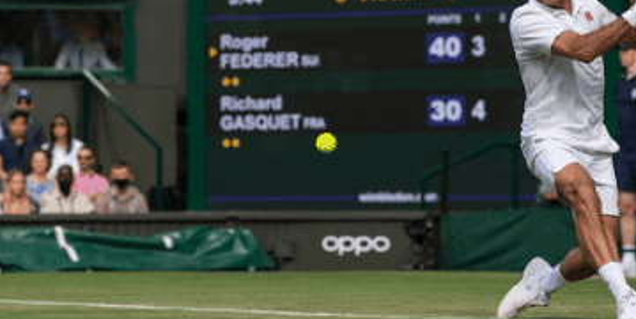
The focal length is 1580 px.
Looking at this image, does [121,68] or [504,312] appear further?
[121,68]

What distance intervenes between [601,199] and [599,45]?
0.82 m

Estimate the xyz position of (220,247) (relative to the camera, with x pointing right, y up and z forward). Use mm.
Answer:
(-978, -880, 15844)

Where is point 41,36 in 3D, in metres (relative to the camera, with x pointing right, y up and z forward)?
(-3.61, 1.61, 20.46)

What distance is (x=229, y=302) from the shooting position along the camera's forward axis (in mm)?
9761

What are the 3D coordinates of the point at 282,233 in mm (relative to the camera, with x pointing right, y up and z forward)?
(-362, -751, 16150)

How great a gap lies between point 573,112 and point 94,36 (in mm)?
13535

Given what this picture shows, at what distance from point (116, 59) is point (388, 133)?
4.73 metres

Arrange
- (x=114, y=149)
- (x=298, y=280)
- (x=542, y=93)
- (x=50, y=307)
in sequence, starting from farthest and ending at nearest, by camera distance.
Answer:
(x=114, y=149) > (x=298, y=280) > (x=50, y=307) > (x=542, y=93)

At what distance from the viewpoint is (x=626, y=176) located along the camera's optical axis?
13.7 m

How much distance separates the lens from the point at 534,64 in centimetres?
761

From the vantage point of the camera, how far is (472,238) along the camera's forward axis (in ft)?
52.1

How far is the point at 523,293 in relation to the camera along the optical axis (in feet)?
25.2

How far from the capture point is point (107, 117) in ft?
63.8

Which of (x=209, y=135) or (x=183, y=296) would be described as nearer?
(x=183, y=296)

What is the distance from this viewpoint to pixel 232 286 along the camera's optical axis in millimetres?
12262

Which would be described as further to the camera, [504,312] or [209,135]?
[209,135]

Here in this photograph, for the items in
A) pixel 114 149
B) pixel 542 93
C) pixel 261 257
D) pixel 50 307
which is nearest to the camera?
pixel 542 93

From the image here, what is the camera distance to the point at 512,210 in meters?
15.6

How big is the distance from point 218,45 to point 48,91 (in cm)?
305

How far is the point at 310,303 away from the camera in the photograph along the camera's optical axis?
9.55 m

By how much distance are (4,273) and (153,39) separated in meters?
5.96

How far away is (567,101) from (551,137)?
19cm
